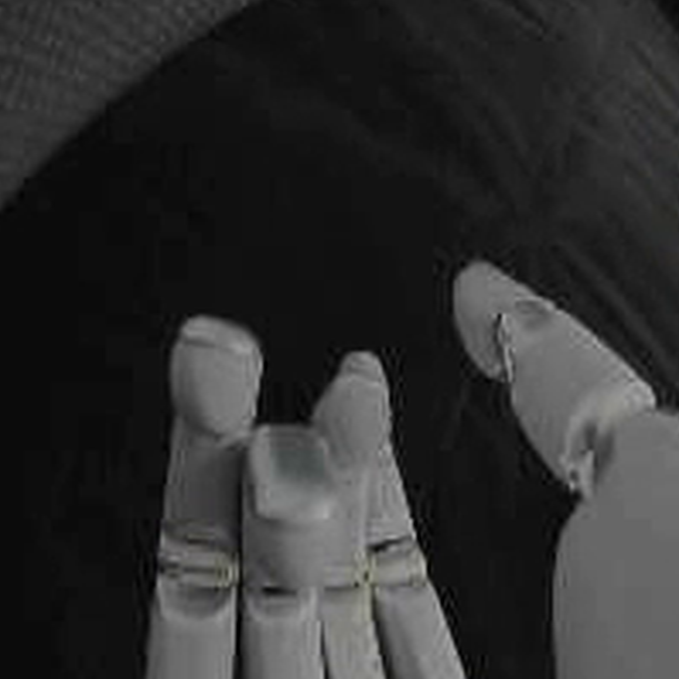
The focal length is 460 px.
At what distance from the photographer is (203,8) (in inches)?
11.46

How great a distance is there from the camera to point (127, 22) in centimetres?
23.7

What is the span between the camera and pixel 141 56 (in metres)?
0.269

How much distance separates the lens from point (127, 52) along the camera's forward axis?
10.02 inches
